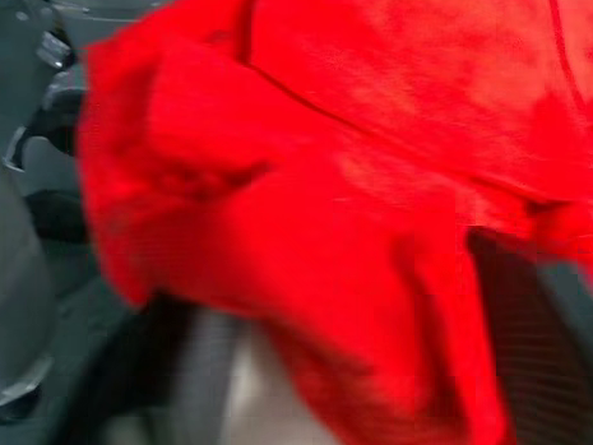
> Please give distance of the spot at (524, 148) from the spot at (569, 398). [cm]
8.6 centimetres.
> Would the spot at (495, 356) be more than 19 centimetres from the camera in this shot? (Y/N)
N.
> How far would I have to move to get from the spot at (524, 28) to the spot at (212, 1) in a straight line, in cm?
10.3 centimetres.
> From this vantage point, how far off is the spot at (569, 398), in cm?
6.3 centimetres.
> Please report the distance between the lens and the spot at (508, 139). [cm]
13.1 centimetres.
> Please tell me the depth of the spot at (524, 148) as seen from the camera. [cm]
13.2 centimetres.
